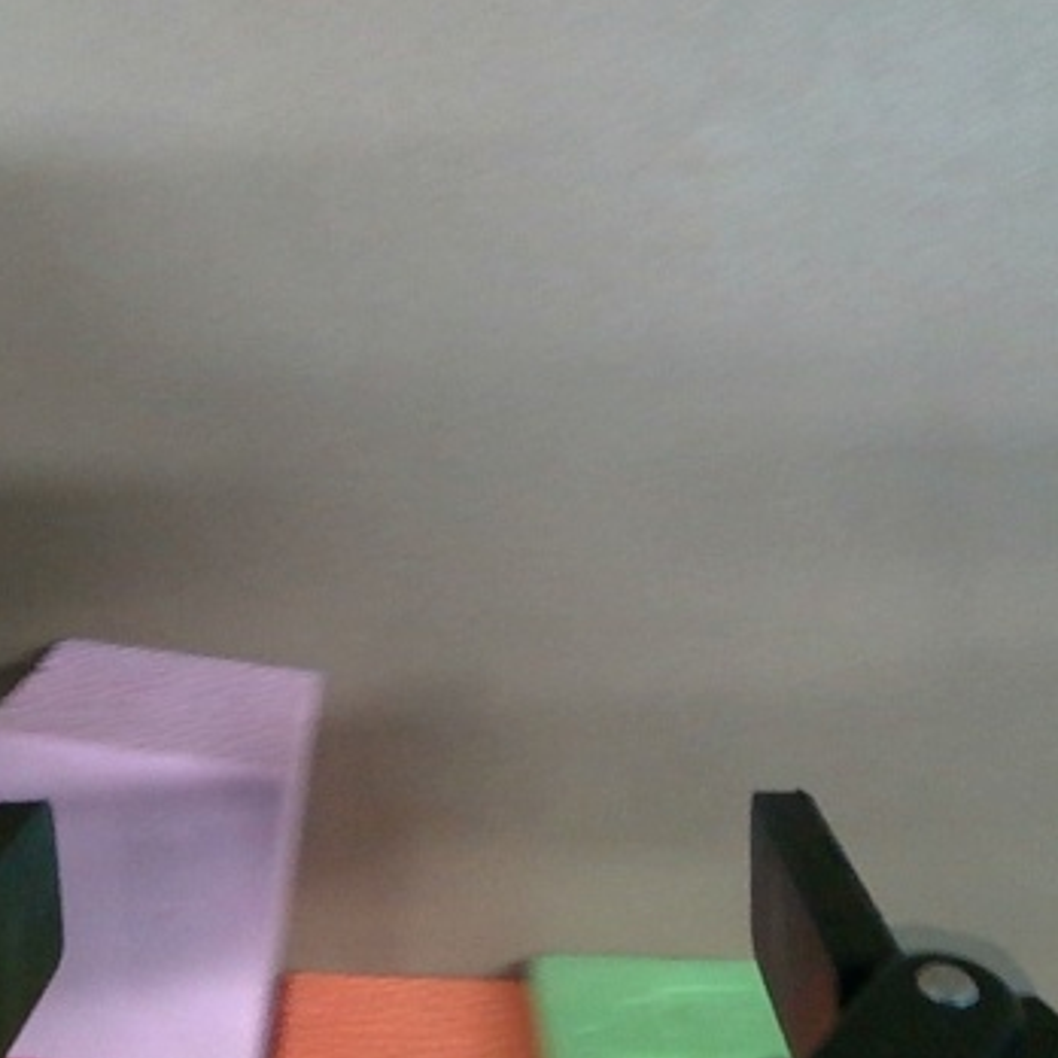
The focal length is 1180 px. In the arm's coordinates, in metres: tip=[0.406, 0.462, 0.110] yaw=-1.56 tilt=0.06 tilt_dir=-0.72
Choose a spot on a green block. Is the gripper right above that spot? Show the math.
Green block: pixel (639, 1032)
Spot straight below the gripper: (416, 607)
Error right in the image ≈ 0.050 m
Error up in the image ≈ -0.098 m
Image right, in the arm's axes = (cos(yaw), sin(yaw)) = (cos(-1.56), sin(-1.56)) = (0.011, -1.000)
Image up, in the arm's axes = (-sin(yaw), cos(yaw)) = (1.000, 0.011)
Move = error right * image right + error up * image up = 0.050 * (0.011, -1.000) + (-0.098) * (1.000, 0.011) = (-0.097, -0.051) m
Target = tip + move = (0.406, 0.462) + (-0.097, -0.051) = (0.309, 0.411) m
Distance to move = sqrt((-0.097)^2 + (-0.051)^2) = 0.110 m
Lined up (within 0.02 m)? 0.110 >= 0.02, so no
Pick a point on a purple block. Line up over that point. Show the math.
Purple block: pixel (171, 758)
Spot straight below the gripper: (416, 607)
Error right in the image ≈ -0.045 m
Error up in the image ≈ -0.013 m
Image right, in the arm's axes = (cos(yaw), sin(yaw)) = (cos(-1.56), sin(-1.56)) = (0.011, -1.000)
Image up, in the arm's axes = (-sin(yaw), cos(yaw)) = (1.000, 0.011)
Move = error right * image right + error up * image up = -0.045 * (0.011, -1.000) + (-0.013) * (1.000, 0.011) = (-0.013, 0.045) m
Target = tip + move = (0.406, 0.462) + (-0.013, 0.045) = (0.393, 0.507) m
Distance to move = sqrt((-0.013)^2 + 0.045^2) = 0.047 m
Already lined up (within 0.02 m)? 0.047 >= 0.02, so no
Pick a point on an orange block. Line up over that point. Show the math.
Orange block: pixel (363, 1038)
Spot straight below the gripper: (416, 607)
Error right in the image ≈ -0.014 m
Error up in the image ≈ -0.097 m
Image right, in the arm's axes = (cos(yaw), sin(yaw)) = (cos(-1.56), sin(-1.56)) = (0.011, -1.000)
Image up, in the arm's axes = (-sin(yaw), cos(yaw)) = (1.000, 0.011)
Move = error right * image right + error up * image up = -0.014 * (0.011, -1.000) + (-0.097) * (1.000, 0.011) = (-0.097, 0.013) m
Target = tip + move = (0.406, 0.462) + (-0.097, 0.013) = (0.309, 0.475) m
Distance to move = sqrt((-0.097)^2 + 0.013^2) = 0.098 m
Already lined up (within 0.02 m)? 0.098 >= 0.02, so no
